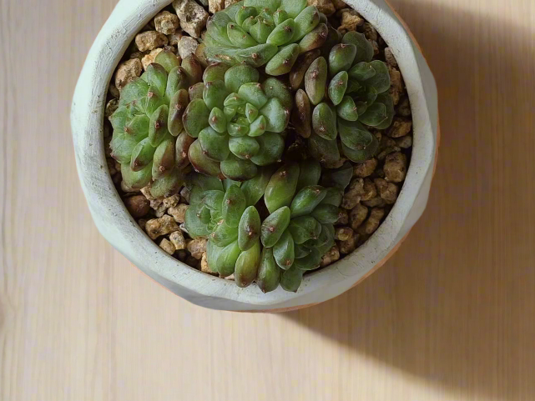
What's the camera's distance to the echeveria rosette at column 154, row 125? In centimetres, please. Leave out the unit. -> 25.7
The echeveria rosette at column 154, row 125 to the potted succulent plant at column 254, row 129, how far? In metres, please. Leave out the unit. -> 0.028
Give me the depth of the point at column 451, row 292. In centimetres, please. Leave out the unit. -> 35.0
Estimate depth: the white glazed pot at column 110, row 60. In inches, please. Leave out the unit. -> 11.1
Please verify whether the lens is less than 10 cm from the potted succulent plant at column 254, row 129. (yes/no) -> no
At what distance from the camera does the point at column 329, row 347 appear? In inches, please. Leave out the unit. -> 13.8
